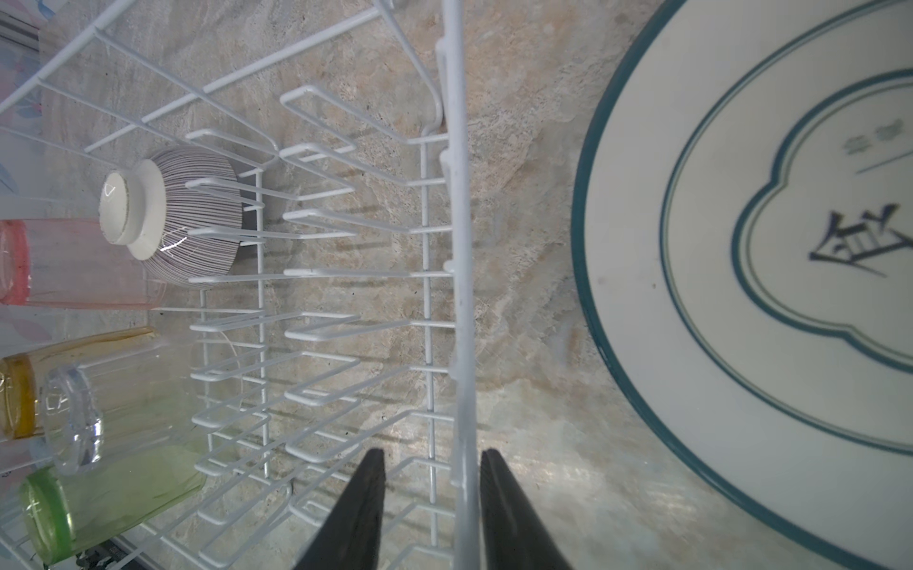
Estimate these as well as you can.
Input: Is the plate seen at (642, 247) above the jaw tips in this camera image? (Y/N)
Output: Y.
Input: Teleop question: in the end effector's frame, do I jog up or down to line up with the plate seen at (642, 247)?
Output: You'd move up.
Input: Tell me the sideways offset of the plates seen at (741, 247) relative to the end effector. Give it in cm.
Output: Estimate: 11.8 cm right.
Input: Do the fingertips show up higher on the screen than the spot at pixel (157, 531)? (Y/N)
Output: Y.
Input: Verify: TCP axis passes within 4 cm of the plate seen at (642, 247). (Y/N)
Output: N
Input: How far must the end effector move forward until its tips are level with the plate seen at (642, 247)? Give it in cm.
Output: Roughly 5.9 cm.
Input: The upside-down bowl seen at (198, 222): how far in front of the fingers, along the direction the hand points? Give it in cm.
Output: Around 16.8 cm to go.
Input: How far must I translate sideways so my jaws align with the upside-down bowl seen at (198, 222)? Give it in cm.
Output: 16.7 cm left or so.
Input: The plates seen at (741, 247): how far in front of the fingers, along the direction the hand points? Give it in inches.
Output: Something like 2.0 in.
